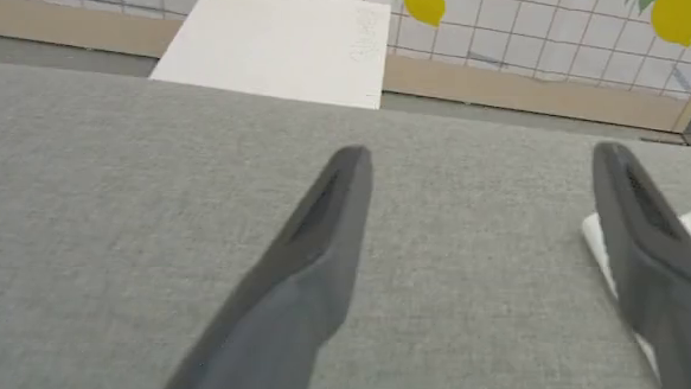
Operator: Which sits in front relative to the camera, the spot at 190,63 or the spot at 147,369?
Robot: The spot at 147,369.
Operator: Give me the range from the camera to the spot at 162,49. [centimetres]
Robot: 83.5 centimeters.
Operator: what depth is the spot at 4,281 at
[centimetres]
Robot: 19.2 centimeters.
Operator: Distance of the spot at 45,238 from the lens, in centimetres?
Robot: 20.3 centimeters.
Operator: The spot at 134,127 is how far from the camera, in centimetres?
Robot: 24.7 centimeters.
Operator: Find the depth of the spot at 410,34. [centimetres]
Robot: 76.4 centimeters.
